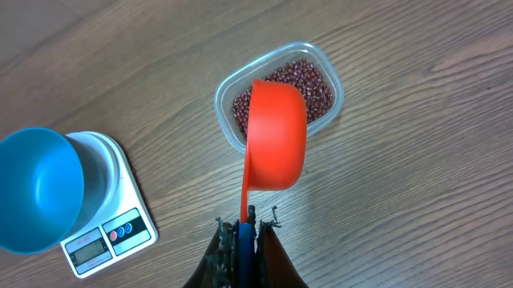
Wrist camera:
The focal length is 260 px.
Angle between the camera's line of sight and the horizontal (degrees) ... 79 degrees
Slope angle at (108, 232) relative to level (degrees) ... 7 degrees
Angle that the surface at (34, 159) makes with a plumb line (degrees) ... 28 degrees
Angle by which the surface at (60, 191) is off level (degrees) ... 6 degrees
